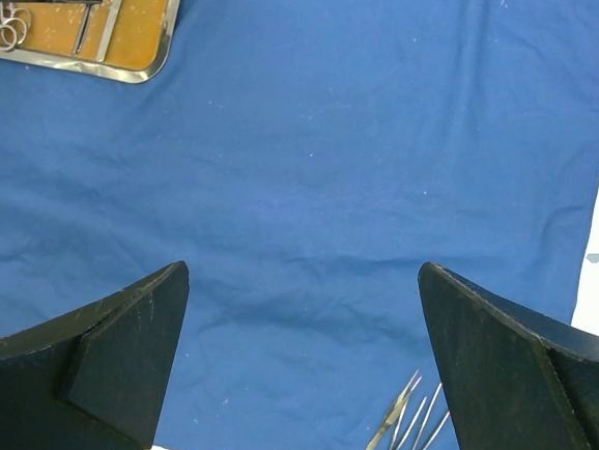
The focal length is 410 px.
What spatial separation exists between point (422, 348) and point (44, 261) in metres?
0.410

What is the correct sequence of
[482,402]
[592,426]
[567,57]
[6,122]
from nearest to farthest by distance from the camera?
[592,426] → [482,402] → [567,57] → [6,122]

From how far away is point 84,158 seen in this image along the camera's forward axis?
17.31 inches

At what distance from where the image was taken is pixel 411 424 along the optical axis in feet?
1.323

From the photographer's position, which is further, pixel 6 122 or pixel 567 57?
pixel 6 122

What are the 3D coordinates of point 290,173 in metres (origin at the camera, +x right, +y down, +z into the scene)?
(-0.009, -0.052, 0.417)

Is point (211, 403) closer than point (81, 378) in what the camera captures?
No

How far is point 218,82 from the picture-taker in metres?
0.426

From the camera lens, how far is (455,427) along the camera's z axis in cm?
11.4

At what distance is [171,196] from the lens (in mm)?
428

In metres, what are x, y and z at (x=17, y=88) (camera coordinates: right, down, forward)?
(-0.312, -0.151, 0.451)

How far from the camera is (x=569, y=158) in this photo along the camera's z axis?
0.389 metres

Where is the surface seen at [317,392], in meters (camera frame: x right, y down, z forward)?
(0.018, 0.170, 0.414)

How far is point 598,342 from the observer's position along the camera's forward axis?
0.075 metres

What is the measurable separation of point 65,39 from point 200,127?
7.15 inches

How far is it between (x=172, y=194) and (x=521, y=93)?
1.202ft

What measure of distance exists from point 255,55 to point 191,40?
7.1 cm

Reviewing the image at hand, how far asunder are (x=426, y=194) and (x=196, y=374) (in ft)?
0.986

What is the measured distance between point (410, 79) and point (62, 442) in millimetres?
410

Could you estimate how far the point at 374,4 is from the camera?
41.0cm

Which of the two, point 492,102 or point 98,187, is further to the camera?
point 98,187

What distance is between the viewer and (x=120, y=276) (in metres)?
0.433

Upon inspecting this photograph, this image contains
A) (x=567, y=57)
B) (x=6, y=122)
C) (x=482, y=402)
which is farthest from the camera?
(x=6, y=122)
